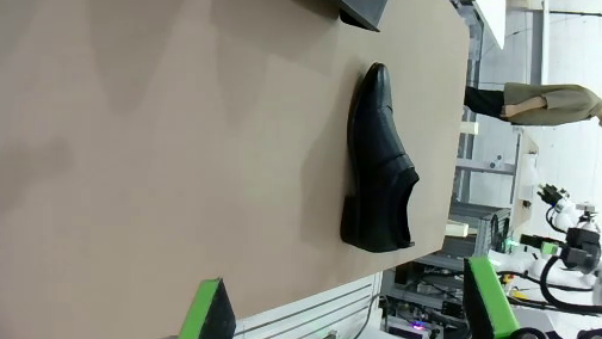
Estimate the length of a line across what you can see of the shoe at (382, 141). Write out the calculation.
Real size ≈ 26.6 cm
Edge pixels: (376, 251), (387, 70)
Apparent size = √((387 − 376)² + (251 − 70)²) = 181 px
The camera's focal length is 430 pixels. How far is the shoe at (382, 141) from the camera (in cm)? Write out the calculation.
Distance from the camera = focal length × real size ÷ apparent size = 430 × 26.6 ÷ 181 = 63.2 cm
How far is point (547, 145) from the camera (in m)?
3.924
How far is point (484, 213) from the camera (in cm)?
293.5
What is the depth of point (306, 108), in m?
0.526
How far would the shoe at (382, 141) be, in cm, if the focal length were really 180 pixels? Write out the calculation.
Distance from the camera = focal length × real size ÷ apparent size = 180 × 26.6 ÷ 181 = 26.5 cm
